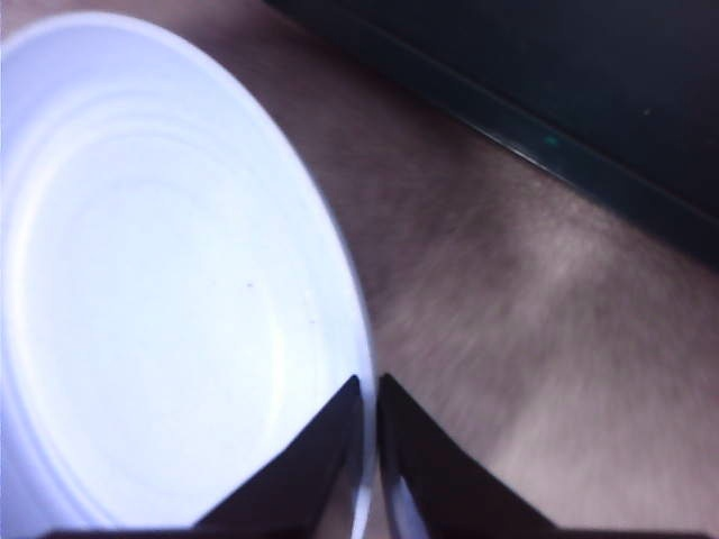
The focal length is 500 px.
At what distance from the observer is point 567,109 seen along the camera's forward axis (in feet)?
0.433

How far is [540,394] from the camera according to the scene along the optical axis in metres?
0.146

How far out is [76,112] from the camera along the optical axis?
15.4cm

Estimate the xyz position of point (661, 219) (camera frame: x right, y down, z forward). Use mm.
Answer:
(73, -12, 127)

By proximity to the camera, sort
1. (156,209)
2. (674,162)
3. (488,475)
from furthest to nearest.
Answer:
(156,209) → (674,162) → (488,475)

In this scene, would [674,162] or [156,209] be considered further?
[156,209]

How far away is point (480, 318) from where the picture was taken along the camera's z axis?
0.151 meters

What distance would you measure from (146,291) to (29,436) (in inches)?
3.21

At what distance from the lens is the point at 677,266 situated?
0.129 m

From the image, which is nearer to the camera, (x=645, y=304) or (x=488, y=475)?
(x=488, y=475)

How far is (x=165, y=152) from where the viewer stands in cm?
14.9

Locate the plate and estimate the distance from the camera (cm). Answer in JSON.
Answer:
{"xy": [147, 282], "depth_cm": 16.0}

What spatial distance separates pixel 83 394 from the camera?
0.594 feet

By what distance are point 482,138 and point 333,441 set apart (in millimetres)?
96

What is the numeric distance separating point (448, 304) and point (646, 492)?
0.073 meters

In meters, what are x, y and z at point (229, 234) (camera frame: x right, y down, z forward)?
(-0.040, -0.010, 0.145)

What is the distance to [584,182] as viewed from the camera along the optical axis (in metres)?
0.132

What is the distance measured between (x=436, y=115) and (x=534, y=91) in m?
0.028
